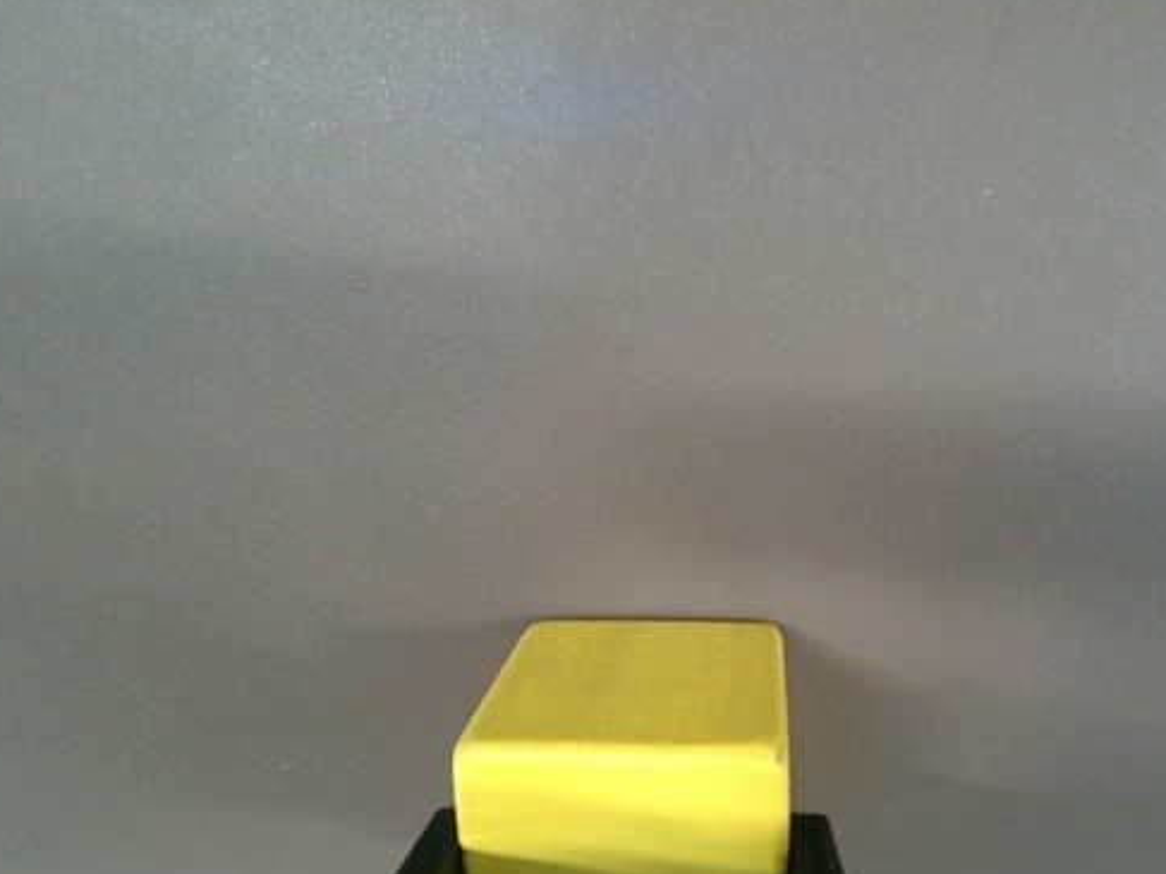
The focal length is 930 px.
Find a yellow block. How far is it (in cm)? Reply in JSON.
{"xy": [621, 762], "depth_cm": 13.3}
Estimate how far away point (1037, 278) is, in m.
0.157
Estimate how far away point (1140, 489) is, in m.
0.165
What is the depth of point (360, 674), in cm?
18.8
